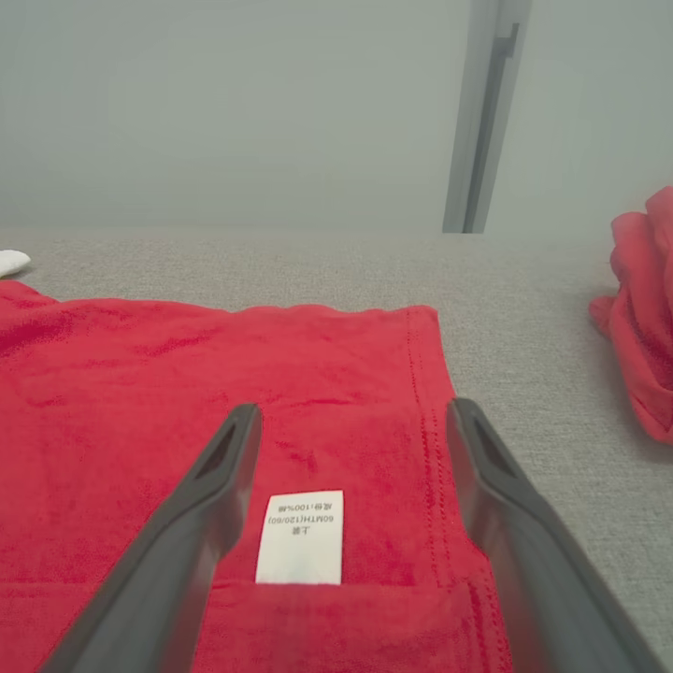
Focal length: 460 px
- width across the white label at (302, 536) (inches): 1.1
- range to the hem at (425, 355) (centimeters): 22.9
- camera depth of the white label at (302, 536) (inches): 5.9
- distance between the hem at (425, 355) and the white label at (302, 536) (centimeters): 11.5
